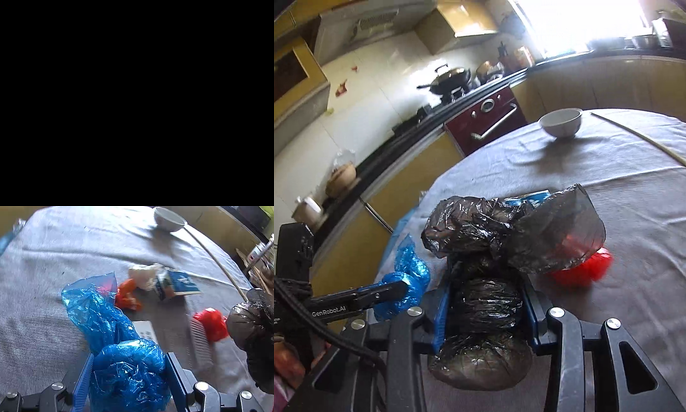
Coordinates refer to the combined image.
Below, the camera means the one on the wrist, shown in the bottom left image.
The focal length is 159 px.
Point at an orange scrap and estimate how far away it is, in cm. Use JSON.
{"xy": [128, 295], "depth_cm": 23.8}
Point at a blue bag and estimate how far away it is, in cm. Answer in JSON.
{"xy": [125, 370], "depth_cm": 9.8}
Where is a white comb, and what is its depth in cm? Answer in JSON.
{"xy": [201, 347], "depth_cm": 25.7}
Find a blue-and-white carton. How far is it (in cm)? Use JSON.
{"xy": [176, 286], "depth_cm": 25.6}
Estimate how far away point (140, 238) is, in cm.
38.0
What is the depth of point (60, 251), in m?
0.27
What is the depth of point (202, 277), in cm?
37.6
